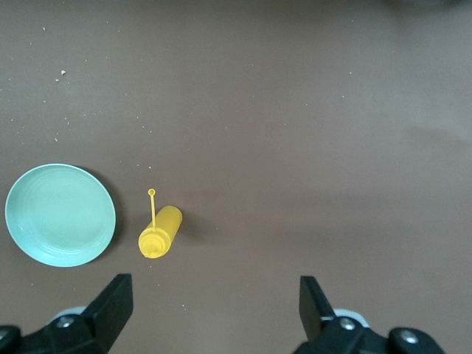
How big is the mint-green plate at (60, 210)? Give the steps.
True size ≈ 19.7 cm
Opposite edges: (5, 215), (115, 215)
Size in pixels = 115 - 5 = 110 px
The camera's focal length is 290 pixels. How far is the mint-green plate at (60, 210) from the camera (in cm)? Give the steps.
Distance = focal length · true size / size in pixels = 290 · 19.7 / 110 = 51.9 cm
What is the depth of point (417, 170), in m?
0.582
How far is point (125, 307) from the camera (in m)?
0.142
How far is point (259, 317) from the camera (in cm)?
60.8
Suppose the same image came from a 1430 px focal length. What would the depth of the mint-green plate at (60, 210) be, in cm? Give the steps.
Distance = focal length · true size / size in pixels = 1430 · 19.7 / 110 = 256.1 cm
